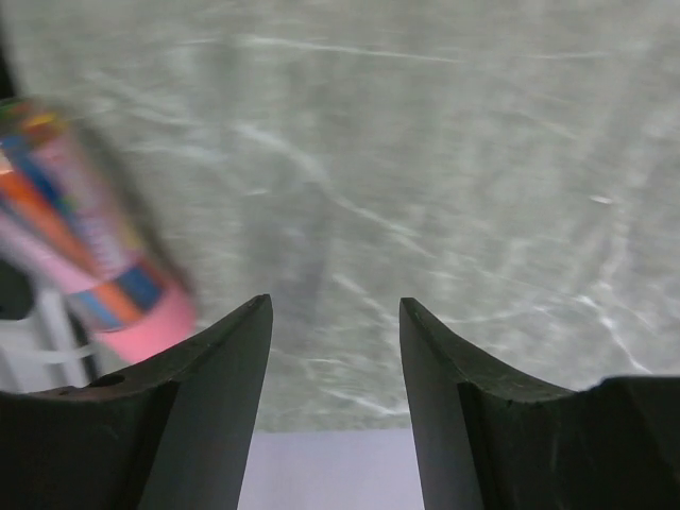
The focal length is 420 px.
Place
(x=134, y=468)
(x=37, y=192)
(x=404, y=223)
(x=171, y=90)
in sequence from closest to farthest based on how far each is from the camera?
(x=134, y=468) < (x=37, y=192) < (x=171, y=90) < (x=404, y=223)

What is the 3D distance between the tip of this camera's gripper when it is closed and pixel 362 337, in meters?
0.144

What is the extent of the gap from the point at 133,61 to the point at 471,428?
16.8 centimetres

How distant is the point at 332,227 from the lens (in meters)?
0.220

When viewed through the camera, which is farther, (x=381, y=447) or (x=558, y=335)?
(x=381, y=447)

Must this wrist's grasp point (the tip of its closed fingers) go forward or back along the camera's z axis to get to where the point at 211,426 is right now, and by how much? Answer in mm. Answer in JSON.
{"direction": "back", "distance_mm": 62}

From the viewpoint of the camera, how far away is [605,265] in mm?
271

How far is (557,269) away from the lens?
267 millimetres

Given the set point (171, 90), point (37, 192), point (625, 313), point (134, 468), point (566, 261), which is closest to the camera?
point (134, 468)

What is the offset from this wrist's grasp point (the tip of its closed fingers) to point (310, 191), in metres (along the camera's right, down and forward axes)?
(-0.013, -0.048, 0.055)

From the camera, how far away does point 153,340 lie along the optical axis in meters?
0.205

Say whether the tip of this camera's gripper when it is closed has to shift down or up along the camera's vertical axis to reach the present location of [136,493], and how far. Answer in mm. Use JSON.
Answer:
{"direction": "down", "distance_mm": 18}

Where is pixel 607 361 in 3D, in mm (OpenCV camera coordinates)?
(224, 94, 357)

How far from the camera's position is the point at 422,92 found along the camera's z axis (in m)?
0.179

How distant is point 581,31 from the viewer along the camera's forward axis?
6.72 inches

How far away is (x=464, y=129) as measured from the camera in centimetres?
19.3

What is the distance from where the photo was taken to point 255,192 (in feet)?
0.657

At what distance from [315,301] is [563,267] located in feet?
0.525

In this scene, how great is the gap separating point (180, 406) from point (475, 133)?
173 millimetres

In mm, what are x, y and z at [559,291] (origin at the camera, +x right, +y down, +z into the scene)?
(144, 27, 283)

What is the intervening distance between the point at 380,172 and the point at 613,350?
0.913 feet

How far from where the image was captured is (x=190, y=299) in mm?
234

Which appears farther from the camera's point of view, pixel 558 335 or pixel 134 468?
pixel 558 335

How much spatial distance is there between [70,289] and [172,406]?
0.132m

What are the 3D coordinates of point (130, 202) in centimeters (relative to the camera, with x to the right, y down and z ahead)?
(-10.2, -2.3, 19.4)

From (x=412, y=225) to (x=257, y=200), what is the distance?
0.273ft
